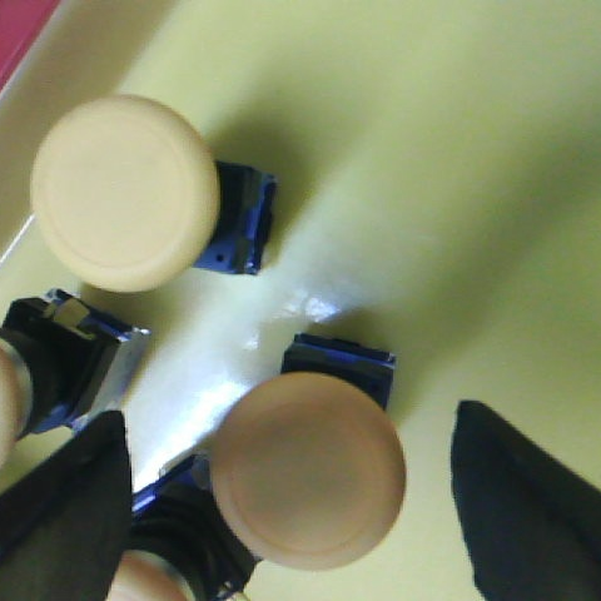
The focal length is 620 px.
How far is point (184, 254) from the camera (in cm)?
12.6
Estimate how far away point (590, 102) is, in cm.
18.2
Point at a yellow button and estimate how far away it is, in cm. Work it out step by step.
Location: (123, 184)
Edge pixels: (73, 111), (177, 273)
Apparent span = √((177 − 73)² + (273 − 111)²) = 193 px
Real span ≈ 3.9 cm
Depth = focal length × real span ÷ apparent span = 620 × 3.9 ÷ 193 = 12.5 cm
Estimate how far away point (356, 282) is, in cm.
19.5
